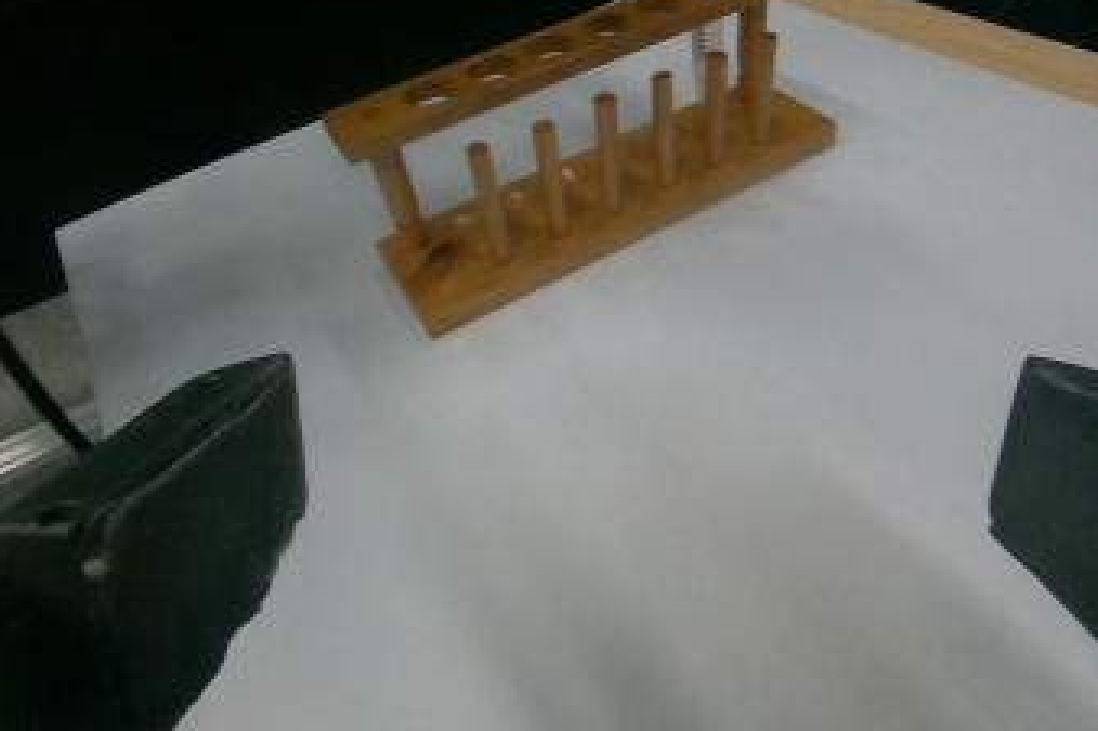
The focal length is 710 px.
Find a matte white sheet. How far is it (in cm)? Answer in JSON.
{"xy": [644, 527], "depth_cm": 24.1}
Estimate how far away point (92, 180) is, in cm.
84.9
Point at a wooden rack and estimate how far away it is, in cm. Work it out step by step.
Pixel: (472, 255)
Opposite edges: (394, 219), (775, 53)
Size in the image = √((775 − 394)² + (219 − 53)²) = 416 px
Actual size ≈ 19.7 cm
Depth = focal length × actual size ÷ size in the image = 710 × 19.7 ÷ 416 = 33.6 cm
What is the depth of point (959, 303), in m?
0.292
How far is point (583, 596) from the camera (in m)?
0.227
